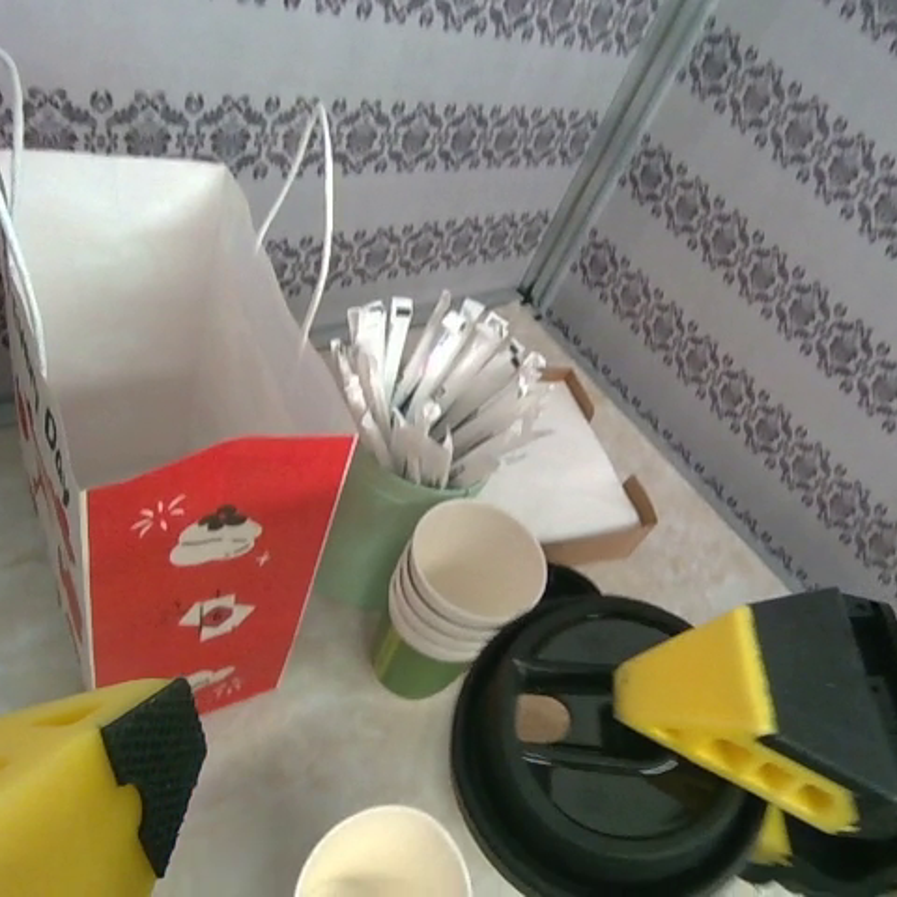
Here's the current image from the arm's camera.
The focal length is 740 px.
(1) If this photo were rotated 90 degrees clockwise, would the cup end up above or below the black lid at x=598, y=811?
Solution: Above
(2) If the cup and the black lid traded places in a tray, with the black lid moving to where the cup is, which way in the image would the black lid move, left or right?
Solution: Left
